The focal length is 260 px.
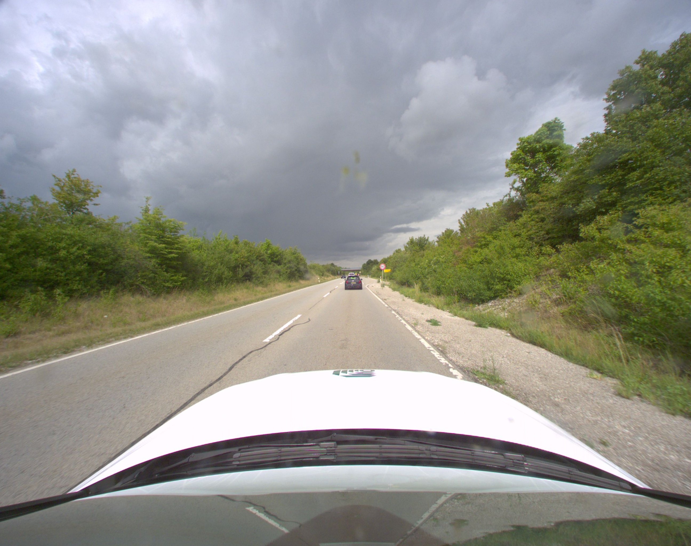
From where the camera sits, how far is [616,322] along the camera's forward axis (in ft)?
18.6

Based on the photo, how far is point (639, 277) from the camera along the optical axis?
17.5 feet

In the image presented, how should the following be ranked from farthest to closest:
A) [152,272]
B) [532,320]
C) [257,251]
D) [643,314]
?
1. [257,251]
2. [152,272]
3. [532,320]
4. [643,314]

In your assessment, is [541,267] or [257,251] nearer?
[541,267]

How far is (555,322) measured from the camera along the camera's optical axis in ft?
22.4

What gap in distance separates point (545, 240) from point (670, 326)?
834 centimetres

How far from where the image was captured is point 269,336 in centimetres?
657

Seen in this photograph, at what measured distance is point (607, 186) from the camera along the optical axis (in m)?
8.62

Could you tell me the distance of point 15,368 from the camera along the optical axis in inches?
181

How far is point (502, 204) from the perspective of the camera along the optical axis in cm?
1747

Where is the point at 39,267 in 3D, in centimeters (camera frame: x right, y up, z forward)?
(-1073, 12, 894)

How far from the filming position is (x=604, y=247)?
24.6ft

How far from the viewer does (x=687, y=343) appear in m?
4.00

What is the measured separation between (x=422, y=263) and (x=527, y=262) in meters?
12.8

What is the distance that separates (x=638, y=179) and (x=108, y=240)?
788 inches

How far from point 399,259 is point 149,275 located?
119ft

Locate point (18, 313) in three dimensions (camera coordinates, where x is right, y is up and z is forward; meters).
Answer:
(-10.09, -1.27, 7.86)

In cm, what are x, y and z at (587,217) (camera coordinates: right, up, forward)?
(833, 188, 906)

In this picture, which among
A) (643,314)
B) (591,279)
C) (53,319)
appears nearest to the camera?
(643,314)

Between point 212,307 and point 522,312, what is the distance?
45.0 feet

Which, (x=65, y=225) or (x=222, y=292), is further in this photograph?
(x=222, y=292)

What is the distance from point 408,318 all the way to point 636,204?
8.07 meters

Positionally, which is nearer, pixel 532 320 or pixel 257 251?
pixel 532 320
